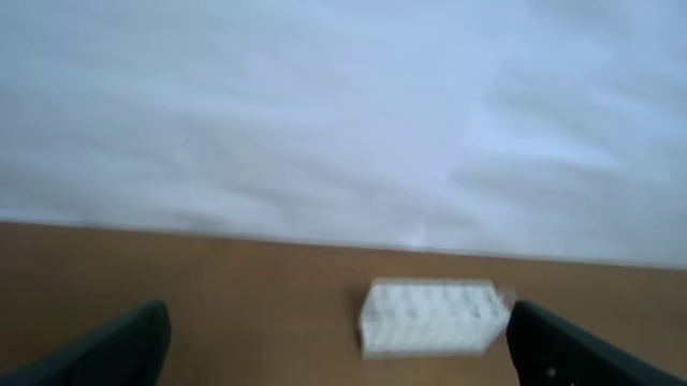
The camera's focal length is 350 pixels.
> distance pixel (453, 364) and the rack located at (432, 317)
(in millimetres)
~104 millimetres.
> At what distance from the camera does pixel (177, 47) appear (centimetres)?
~38.8 centimetres.
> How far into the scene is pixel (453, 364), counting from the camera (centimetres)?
~47.8 centimetres.
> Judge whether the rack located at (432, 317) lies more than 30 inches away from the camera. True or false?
False.
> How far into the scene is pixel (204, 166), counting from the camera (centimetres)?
~48.9 centimetres.
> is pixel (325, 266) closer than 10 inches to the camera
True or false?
False.
